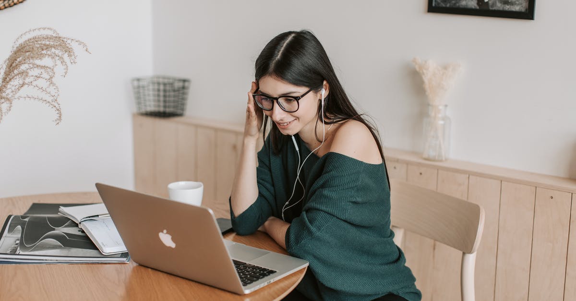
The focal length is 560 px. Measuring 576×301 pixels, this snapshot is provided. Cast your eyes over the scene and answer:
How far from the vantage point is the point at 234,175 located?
2.66 metres

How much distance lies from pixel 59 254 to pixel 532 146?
1.52m

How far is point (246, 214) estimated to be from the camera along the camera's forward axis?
1525 millimetres

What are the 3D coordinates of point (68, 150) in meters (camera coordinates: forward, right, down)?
(2.81, -1.10, 0.00)

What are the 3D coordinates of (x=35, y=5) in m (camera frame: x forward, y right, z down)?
(2.56, -1.15, -0.66)

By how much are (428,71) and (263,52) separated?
75 cm

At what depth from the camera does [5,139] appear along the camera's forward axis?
8.43ft

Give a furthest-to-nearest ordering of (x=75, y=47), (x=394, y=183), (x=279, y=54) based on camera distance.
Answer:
(x=75, y=47) > (x=394, y=183) > (x=279, y=54)

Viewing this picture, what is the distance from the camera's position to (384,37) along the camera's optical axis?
2.19m

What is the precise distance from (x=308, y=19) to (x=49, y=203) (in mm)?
1287

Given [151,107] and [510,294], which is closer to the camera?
[510,294]

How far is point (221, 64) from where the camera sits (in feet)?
9.15

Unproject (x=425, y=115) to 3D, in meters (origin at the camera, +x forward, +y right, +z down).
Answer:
(2.13, 0.52, -0.13)

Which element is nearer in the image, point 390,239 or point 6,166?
point 390,239

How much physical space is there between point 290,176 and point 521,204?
78 centimetres

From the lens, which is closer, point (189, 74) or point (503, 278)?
point (503, 278)

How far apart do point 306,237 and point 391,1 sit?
1.18 metres

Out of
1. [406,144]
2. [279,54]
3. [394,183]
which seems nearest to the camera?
[279,54]

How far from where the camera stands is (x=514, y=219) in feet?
6.10

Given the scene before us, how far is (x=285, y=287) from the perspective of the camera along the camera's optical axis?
1186mm

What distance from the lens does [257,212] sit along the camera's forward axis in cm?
156

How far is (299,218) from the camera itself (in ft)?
4.62

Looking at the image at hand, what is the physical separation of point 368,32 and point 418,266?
93 cm
